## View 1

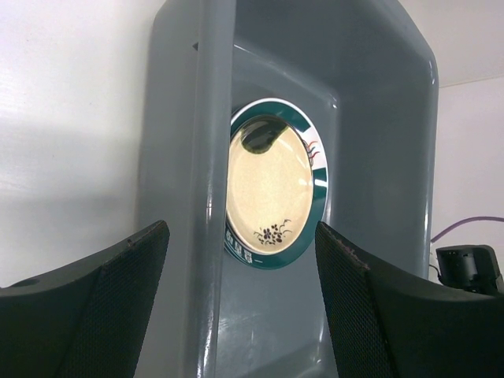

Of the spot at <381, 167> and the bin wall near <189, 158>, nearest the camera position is the bin wall near <189, 158>.
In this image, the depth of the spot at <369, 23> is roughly 312 mm.
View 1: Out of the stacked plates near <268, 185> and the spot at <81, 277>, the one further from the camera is the stacked plates near <268, 185>.
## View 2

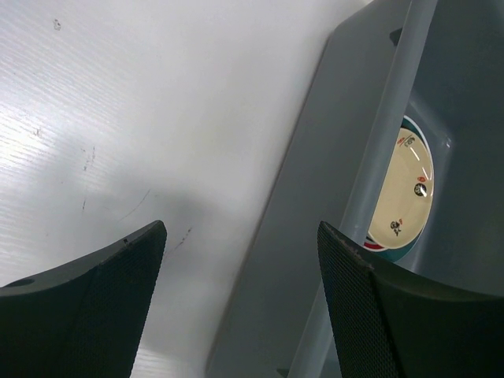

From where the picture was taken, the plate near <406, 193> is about 415 mm away.
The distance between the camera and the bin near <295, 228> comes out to 268 mm.
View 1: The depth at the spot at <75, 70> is 242 mm.
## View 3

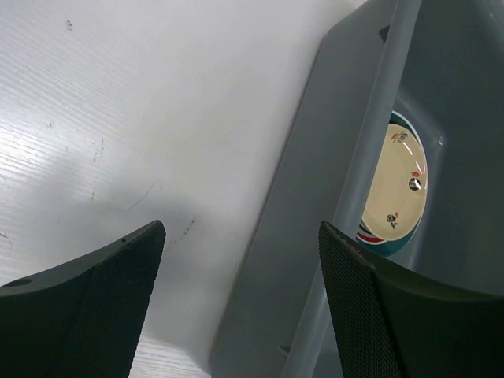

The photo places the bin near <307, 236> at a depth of 250 mm.
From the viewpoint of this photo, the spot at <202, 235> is 310 mm away.
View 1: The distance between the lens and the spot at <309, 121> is 397 mm.
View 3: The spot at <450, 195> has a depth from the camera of 500 mm.
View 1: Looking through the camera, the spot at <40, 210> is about 229 mm away.
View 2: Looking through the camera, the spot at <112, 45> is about 247 mm away.
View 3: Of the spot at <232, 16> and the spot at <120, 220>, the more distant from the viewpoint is the spot at <232, 16>.
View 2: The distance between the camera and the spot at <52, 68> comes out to 227 mm.
